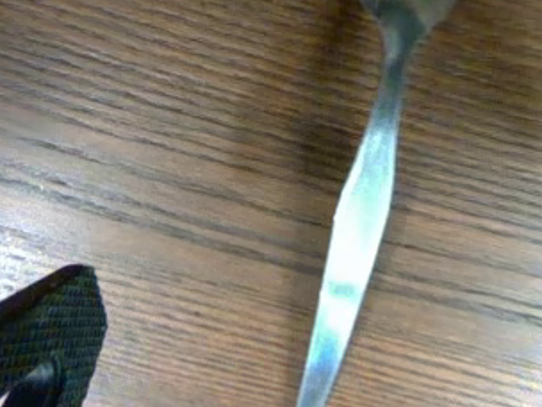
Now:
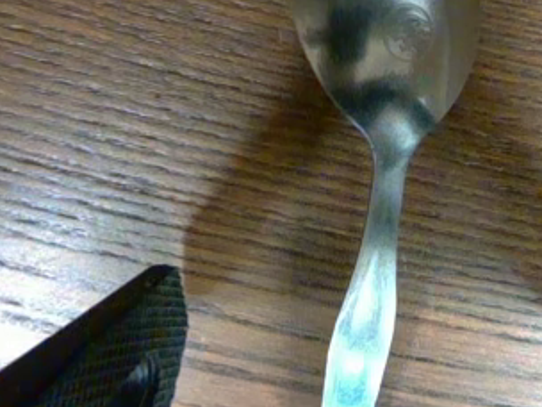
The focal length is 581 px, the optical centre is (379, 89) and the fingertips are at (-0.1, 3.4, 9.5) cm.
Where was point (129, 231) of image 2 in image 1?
[168, 122]
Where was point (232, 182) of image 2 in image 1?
[260, 82]
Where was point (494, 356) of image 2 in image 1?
[470, 245]
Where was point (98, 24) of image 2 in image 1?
out of view
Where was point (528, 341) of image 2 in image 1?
[499, 233]
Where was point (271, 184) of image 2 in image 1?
[293, 85]
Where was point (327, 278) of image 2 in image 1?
[331, 169]
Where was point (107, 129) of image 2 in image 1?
[157, 30]
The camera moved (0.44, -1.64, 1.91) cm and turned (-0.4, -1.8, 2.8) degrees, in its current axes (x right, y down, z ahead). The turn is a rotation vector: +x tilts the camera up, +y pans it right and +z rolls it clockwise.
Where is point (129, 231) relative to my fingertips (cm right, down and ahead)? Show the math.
Match in image 1: (168, 122)
Lens distortion: small
Corrected for the turn = (168, 122) rotated by (0.4, 1.8, -2.8) degrees = (190, 127)
Shift in y = 127 - 231 = -104 px
Pixels from centre = 127 - 89 = 38 px
Depth = (focal length · move down - pixels from centre · move ahead) / shift = (581 · (-1.64) - 38 · 1.91) / (-104) = (-952.84 - 72.58) / (-104) = -1025.42 / (-104) = 9.9 cm
Right of the camera = (x - centre x) · depth / focal length = (129 - 379) · 9.9 / 581 = -4.3 cm
Down from the camera = (y - centre y) · depth / focal length = (231 - 89) · 9.9 / 581 = 2.4 cm
From the fingertips = (right, down, depth) - fingertips = (-4.3, 2.4, 9.9) - (-0.1, 3.4, 9.5) = (-4.2, -1.0, 0.4) cm
Between the fingers? maybe
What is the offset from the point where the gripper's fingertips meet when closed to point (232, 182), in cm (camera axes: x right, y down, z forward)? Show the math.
Match in image 1: (260, 82)
Lens distortion: small
Corrected for the turn = (260, 82) rotated by (0.4, 1.8, -2.8) degrees = (279, 83)
Shift in y = 83 - 182 = -99 px
Pixels from centre = 83 - 89 = -6 px
Depth = (focal length · move down - pixels from centre · move ahead) / shift = (581 · (-1.64) - (-6) · 1.91) / (-99) = (-952.84 - (-11.46)) / (-99) = -941.38 / (-99) = 9.5 cm
Right of the camera = (x - centre x) · depth / focal length = (232 - 379) · 9.5 / 581 = -2.4 cm
Down from the camera = (y - centre y) · depth / focal length = (182 - 89) · 9.5 / 581 = 1.5 cm
From the fingertips = (right, down, depth) - fingertips = (-2.4, 1.5, 9.5) - (-0.1, 3.4, 9.5) = (-2.3, -1.9, 0.0) cm
Between the fingers? maybe
